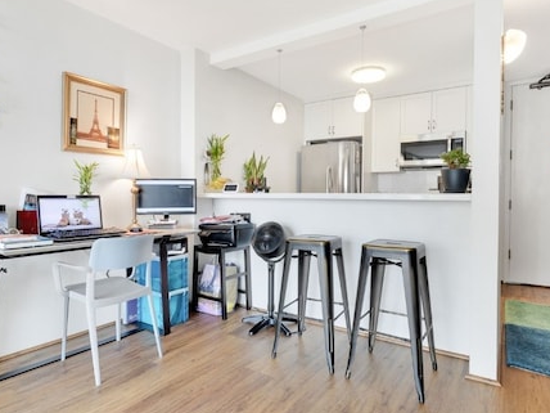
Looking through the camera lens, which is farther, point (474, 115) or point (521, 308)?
point (521, 308)

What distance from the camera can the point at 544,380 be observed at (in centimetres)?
208

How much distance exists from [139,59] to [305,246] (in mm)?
2238

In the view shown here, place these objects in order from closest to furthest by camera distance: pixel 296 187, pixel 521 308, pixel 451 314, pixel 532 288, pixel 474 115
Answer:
pixel 474 115
pixel 451 314
pixel 521 308
pixel 532 288
pixel 296 187

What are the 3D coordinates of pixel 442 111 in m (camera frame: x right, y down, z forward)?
(2.12, -1.21, 4.47)

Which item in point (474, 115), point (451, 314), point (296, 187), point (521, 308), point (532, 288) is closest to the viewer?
point (474, 115)

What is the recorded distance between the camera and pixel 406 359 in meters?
2.32

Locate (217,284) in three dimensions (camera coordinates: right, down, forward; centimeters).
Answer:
(-52, 71, 321)

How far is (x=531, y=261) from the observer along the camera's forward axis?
420 cm

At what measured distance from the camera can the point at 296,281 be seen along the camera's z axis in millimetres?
3066

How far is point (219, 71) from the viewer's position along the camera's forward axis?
3.73 m

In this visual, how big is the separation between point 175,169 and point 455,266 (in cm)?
258

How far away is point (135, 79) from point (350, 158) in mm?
2820

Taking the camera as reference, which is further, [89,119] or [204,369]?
[89,119]

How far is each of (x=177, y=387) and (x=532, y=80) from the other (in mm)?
4841

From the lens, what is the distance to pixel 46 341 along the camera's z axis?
8.21 ft

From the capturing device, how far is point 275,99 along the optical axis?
4740 mm

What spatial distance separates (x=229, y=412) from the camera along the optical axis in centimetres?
176

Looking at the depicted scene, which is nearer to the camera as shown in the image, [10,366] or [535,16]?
[10,366]

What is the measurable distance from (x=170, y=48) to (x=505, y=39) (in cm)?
278

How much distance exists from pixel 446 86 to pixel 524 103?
2.91 feet

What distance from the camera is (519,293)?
387 centimetres

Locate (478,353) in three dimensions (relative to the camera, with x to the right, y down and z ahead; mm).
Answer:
(1170, 841, 2053)
